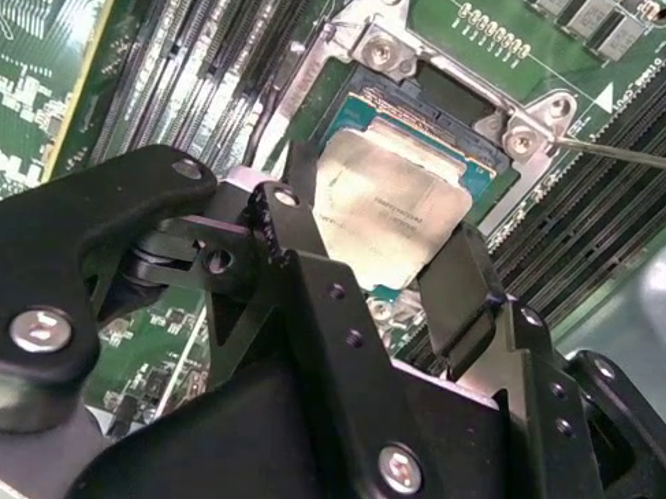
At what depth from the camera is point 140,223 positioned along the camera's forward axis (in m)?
0.093

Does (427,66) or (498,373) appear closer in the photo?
(498,373)

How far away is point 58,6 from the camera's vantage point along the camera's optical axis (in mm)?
134

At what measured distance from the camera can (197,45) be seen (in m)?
0.138

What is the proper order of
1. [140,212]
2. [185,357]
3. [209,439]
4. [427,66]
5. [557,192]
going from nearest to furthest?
[209,439], [140,212], [427,66], [557,192], [185,357]

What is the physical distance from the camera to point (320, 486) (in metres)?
0.066

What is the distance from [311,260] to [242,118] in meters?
0.069

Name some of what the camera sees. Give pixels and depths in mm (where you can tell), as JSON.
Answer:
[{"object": "dark motherboard socket", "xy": [436, 112], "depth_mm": 145}, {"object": "thin metal lever", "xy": [661, 164]}, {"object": "cpu", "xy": [390, 205], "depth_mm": 153}]

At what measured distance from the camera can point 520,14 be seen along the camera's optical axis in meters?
0.134

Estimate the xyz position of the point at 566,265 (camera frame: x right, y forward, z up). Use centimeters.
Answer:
(7.7, 17.6, -0.5)

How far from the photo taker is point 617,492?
0.096 m

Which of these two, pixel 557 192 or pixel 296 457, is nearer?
pixel 296 457

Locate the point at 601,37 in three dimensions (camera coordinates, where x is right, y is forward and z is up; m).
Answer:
(0.067, 0.132, 0.053)

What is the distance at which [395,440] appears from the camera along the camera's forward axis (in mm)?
67

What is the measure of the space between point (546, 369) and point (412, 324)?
90mm

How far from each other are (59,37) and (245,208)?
2.82 inches

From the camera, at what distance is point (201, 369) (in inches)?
8.20
